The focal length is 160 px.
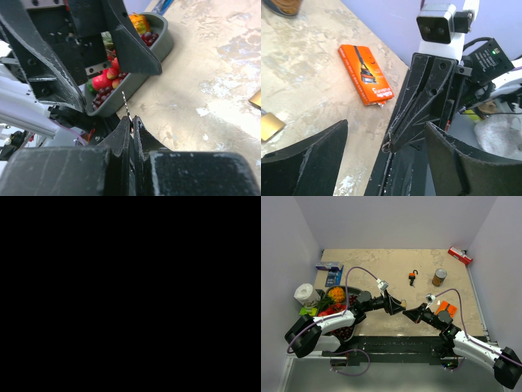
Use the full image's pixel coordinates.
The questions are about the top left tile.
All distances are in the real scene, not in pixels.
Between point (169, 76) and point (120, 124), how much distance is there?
300 mm

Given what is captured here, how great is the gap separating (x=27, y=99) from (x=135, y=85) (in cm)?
28.1

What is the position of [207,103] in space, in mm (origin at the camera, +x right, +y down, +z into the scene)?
(132, 5, 287)

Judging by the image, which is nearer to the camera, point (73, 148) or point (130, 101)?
point (73, 148)

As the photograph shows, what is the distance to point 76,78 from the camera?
0.184 metres

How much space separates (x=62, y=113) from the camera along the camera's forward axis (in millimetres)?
432

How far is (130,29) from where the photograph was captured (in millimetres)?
165

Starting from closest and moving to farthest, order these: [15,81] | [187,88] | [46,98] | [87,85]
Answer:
1. [46,98]
2. [187,88]
3. [15,81]
4. [87,85]

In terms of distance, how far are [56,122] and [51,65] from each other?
0.396 m

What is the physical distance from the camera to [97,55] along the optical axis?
20.6cm

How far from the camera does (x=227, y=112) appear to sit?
254 mm

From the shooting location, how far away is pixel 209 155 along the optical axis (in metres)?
0.033

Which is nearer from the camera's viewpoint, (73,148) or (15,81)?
(73,148)

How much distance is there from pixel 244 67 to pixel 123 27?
225mm

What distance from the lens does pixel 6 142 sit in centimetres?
137.4

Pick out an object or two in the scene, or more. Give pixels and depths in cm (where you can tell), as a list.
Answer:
- fruit tray [165, 39]: 39.6 cm
- key [125, 102]

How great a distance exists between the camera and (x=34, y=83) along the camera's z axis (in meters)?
0.153

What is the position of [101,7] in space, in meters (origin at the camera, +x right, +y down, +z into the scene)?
(-0.037, -0.107, 0.182)
